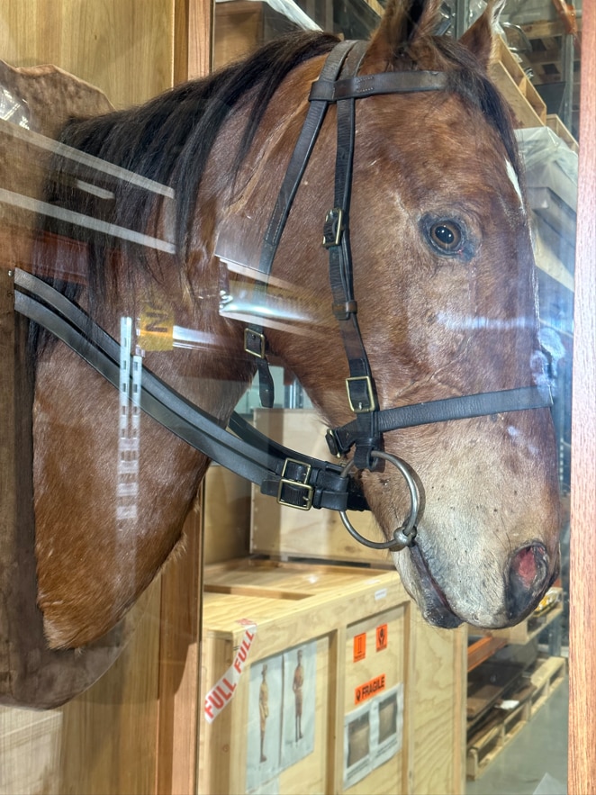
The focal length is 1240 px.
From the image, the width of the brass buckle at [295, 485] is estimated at 2.9 cm.
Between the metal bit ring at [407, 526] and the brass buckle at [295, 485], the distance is 12.6 cm.
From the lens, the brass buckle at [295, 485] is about 115.8 cm away.
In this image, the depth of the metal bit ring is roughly 108.3 cm.
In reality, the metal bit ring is 8.6 cm wide.
